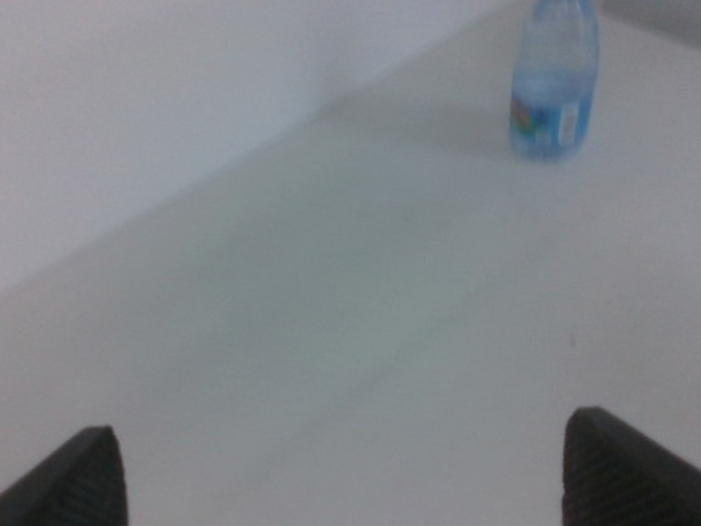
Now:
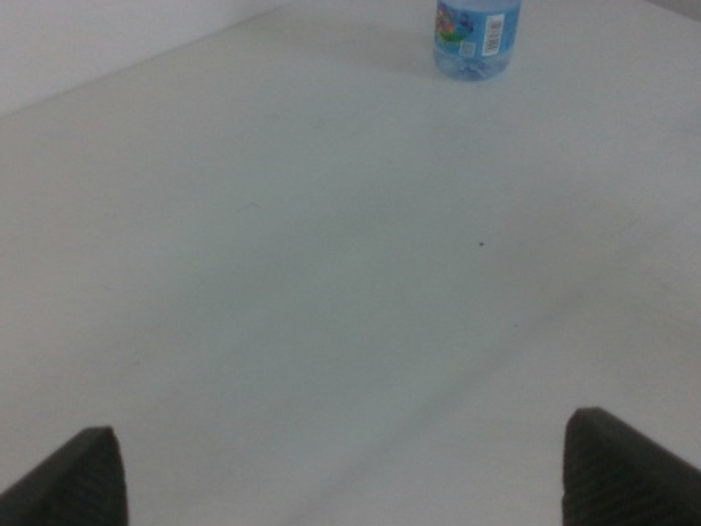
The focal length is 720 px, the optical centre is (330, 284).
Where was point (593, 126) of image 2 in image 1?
[674, 208]
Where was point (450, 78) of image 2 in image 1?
[527, 161]
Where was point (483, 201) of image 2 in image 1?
[572, 298]
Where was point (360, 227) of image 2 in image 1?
[457, 332]
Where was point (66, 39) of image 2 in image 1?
[168, 159]
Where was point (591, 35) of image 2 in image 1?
[664, 101]
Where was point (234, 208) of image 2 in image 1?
[337, 316]
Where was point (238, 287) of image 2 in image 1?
[350, 402]
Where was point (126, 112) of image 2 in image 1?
[225, 217]
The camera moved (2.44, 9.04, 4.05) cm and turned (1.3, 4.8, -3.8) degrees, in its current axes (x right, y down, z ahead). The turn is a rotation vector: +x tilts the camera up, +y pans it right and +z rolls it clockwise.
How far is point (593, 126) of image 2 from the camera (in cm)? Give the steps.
Match in image 1: (674, 208)
Lens distortion: small
Without the rotation = (674, 208) rotated by (-1.3, -4.8, 3.8) degrees = (606, 247)
Disparity in y = 247 - 126 = 121 px
Pixels from centre = 247 - 284 = -37 px
Depth = (focal length * move down - pixels from centre * move ahead) / disparity = (720 * 9.04 - (-37) * 4.05) / 121 = (6508.8 - (-149.85)) / 121 = 6658.65 / 121 = 55.0 cm
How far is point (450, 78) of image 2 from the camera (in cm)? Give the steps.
Match in image 1: (527, 161)
Lens distortion: small
Without the rotation = (527, 161) rotated by (-1.3, -4.8, 3.8) degrees = (470, 191)
Disparity in y = 191 - 78 = 113 px
Pixels from centre = 191 - 284 = -93 px
Depth = (focal length * move down - pixels from centre * move ahead) / disparity = (720 * 9.04 - (-93) * 4.05) / 113 = (6508.8 - (-376.65)) / 113 = 6885.45 / 113 = 60.9 cm
